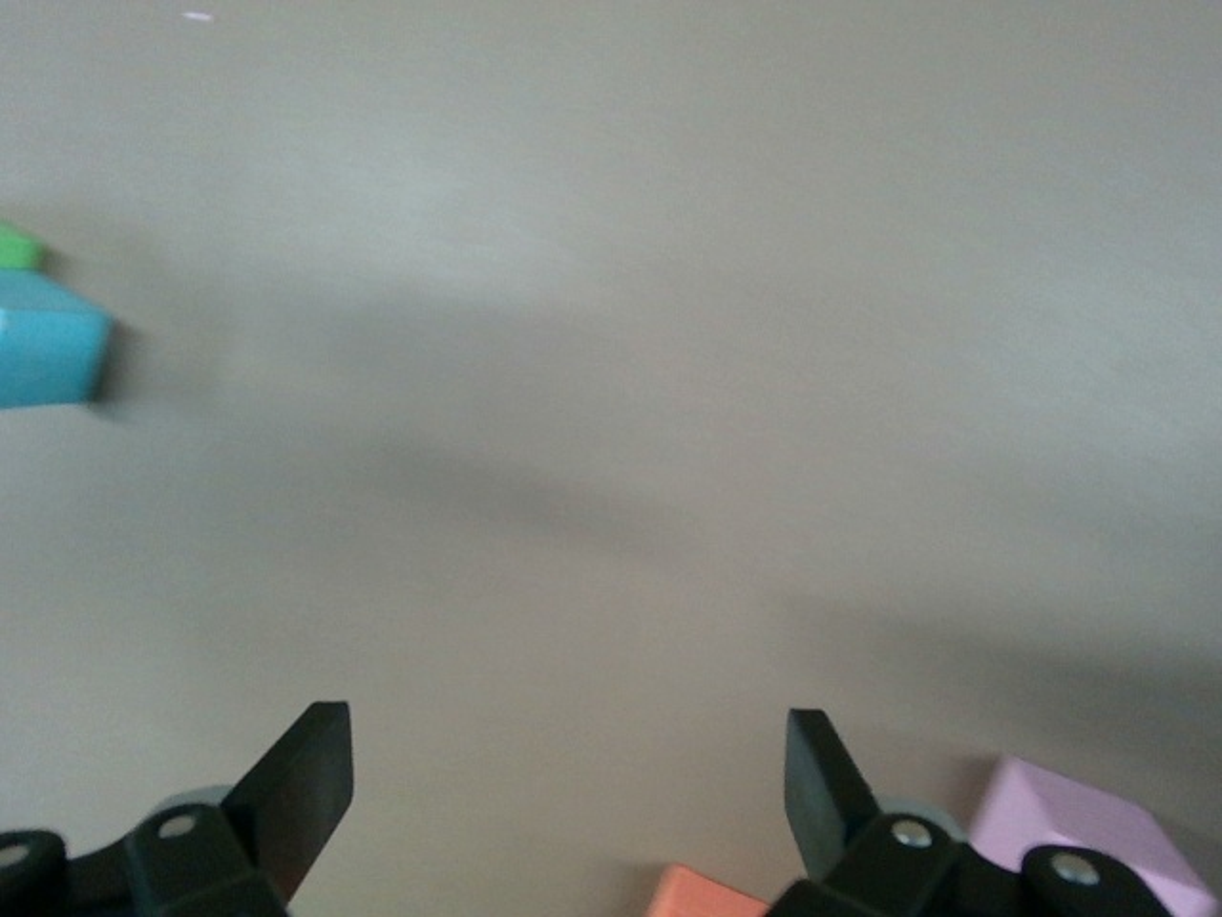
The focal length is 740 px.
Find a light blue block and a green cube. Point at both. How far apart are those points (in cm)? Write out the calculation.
Light blue block: at (52, 333), depth ≈ 40.4 cm
Green cube: at (20, 249), depth ≈ 42.7 cm
Offset across the image ≈ 6.4 cm
Depth offset = 42.7 - 40.4 = 2.3 cm
Total distance = √(offset across the image² + depth offset²) = √(6.4² + 2.3²) = 6.8 cm
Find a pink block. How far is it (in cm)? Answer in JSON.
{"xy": [1033, 807], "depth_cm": 32.1}
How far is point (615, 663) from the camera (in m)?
0.39
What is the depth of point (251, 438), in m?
0.41
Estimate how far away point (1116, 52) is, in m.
0.29
